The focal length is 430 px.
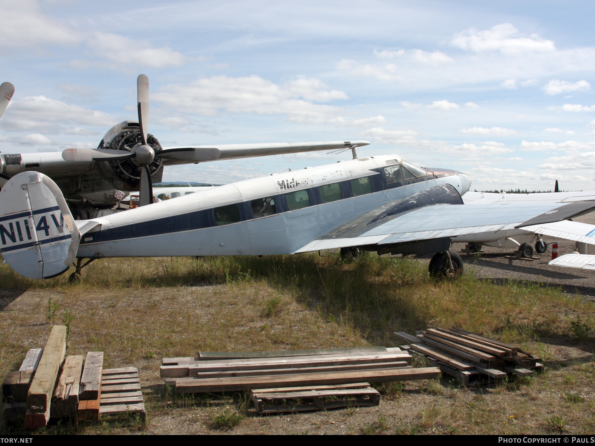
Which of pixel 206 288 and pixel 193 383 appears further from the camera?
pixel 206 288

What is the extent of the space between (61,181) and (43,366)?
14.5 metres

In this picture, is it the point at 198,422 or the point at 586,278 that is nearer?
the point at 198,422

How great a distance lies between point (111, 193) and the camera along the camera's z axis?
19.7 m

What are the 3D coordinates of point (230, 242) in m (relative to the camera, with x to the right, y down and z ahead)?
(-1.67, 0.48, 10.72)

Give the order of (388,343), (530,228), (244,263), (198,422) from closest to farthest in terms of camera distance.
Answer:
(198,422) → (388,343) → (244,263) → (530,228)

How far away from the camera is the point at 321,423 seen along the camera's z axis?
451 centimetres

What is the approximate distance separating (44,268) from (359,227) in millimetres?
7309

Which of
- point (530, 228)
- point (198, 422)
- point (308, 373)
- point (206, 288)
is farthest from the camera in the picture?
point (530, 228)

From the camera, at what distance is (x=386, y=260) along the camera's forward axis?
13.3 metres

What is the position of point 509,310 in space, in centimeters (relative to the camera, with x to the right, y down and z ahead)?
(428, 177, 866)

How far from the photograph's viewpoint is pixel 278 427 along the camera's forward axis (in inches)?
174

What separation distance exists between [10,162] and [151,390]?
40.4 ft

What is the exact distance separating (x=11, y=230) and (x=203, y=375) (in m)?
5.96

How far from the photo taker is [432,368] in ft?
18.3

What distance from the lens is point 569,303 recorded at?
370 inches

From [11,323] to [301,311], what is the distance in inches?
202

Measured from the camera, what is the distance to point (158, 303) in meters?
8.88

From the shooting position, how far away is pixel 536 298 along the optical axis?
31.5 ft

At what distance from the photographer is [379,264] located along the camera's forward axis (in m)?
12.9

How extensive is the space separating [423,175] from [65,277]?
10646 millimetres

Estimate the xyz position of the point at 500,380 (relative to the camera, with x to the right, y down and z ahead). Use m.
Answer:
(2.64, 2.06, 5.59)
